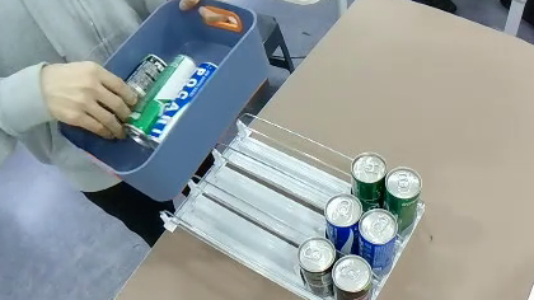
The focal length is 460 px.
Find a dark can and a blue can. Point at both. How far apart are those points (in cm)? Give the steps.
Dark can: at (351, 270), depth ~ 58.9 cm
Blue can: at (379, 224), depth ~ 59.8 cm
Offset in the image plane ~ 7.0 cm
Depth offset = 59.8 - 58.9 = 0.9 cm
Straight-line distance = sqrt(offset in the image plane**2 + depth offset**2) = sqrt(7.0**2 + 0.9**2) = 7.1 cm
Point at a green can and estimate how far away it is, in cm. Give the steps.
Position in the image: (404, 183)
Edge pixels: (385, 198), (418, 200)
Span in pixels = sqrt((418 - 385)**2 + (200 - 198)**2) = 33 px
Real span ~ 4.7 cm
Distance from the camera = focal length * real span / span in pixels = 460 * 4.7 / 33 = 65.5 cm
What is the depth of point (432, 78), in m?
0.90
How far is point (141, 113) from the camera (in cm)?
60.5
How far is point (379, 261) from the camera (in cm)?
63.5
